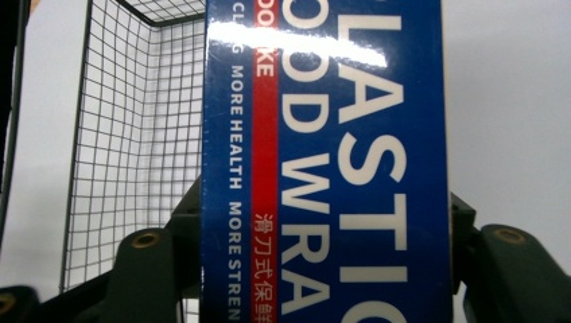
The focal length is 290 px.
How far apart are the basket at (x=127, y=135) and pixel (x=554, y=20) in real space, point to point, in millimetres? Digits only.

369

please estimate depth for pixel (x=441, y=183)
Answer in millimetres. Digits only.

56

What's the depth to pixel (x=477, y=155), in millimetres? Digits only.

206

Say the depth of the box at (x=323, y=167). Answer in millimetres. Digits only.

56

